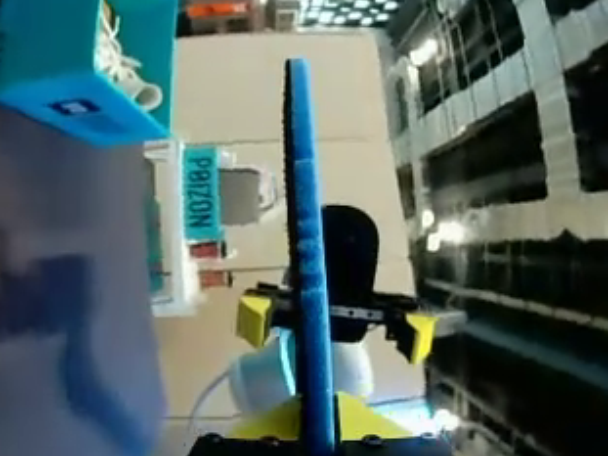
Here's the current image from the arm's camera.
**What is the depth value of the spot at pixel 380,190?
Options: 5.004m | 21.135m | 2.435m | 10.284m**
2.435m

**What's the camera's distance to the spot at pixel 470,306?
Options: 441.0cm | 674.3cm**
674.3cm

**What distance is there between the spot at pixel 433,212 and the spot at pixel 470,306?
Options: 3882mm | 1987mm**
1987mm

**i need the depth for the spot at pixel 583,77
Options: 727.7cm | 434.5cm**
434.5cm

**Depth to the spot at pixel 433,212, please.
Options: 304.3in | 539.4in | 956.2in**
304.3in

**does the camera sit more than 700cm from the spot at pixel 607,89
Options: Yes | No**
No

